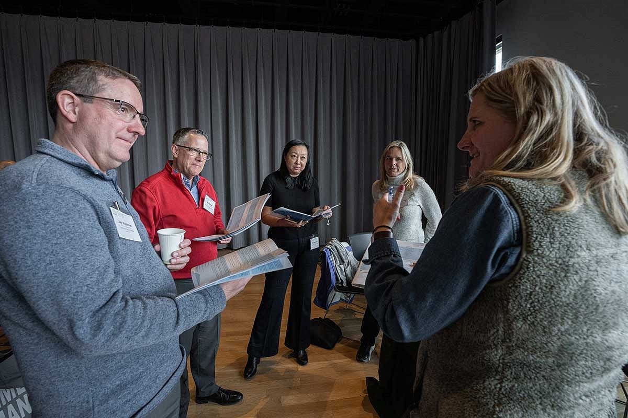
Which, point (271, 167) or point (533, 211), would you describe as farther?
point (271, 167)

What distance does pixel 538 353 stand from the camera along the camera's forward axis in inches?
26.5

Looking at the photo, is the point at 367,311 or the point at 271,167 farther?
the point at 271,167

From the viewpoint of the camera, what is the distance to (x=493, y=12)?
3.78m

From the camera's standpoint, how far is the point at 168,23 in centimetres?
488

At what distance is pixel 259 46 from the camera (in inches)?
200

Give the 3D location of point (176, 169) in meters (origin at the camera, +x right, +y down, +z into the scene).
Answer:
(-0.79, -0.23, 1.92)

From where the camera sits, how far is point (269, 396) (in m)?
2.13

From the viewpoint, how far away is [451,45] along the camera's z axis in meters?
4.43

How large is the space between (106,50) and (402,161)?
4632 millimetres

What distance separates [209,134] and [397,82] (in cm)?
317

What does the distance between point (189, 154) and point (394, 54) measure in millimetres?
4612

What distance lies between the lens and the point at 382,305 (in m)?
0.79

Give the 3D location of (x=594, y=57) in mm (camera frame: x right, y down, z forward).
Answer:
(2389, -1293, 2832)

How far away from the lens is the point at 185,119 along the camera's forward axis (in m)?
5.03

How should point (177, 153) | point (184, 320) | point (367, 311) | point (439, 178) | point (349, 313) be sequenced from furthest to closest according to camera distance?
point (439, 178)
point (349, 313)
point (367, 311)
point (177, 153)
point (184, 320)

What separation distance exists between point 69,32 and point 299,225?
4782 millimetres

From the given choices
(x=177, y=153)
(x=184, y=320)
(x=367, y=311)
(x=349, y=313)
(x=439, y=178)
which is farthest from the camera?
(x=439, y=178)

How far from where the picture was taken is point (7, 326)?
2.49ft

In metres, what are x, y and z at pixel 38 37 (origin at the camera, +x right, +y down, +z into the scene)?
(-3.78, -2.35, 4.56)

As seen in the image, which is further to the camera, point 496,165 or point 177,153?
point 177,153

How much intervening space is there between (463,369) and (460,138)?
161 inches

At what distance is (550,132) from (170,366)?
1.14m
